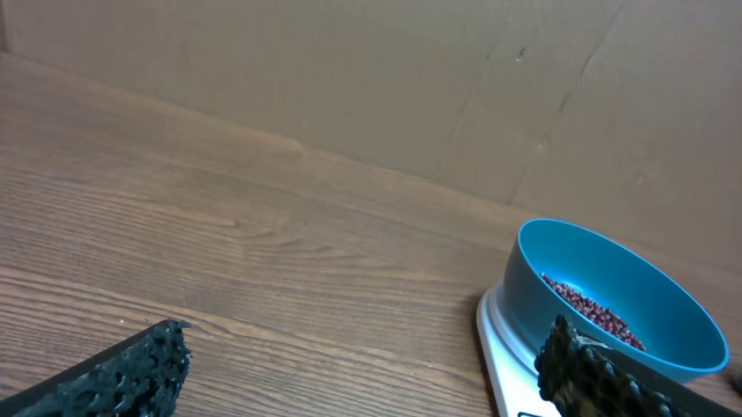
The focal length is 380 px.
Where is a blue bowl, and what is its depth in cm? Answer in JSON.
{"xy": [562, 250], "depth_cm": 38.5}
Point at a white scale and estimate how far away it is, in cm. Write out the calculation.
Position in the image: (508, 355)
Endpoints: (487, 367), (531, 349)
Size in pixels = sqrt((531 - 487)^2 + (367 - 349)^2) = 48 px
Actual size ≈ 3.8 cm
Distance from the camera = focal length * actual size / size in pixels = 380 * 3.8 / 48 = 30.1 cm
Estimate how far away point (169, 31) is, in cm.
53.3
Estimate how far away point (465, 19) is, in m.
0.523
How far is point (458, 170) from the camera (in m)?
0.635
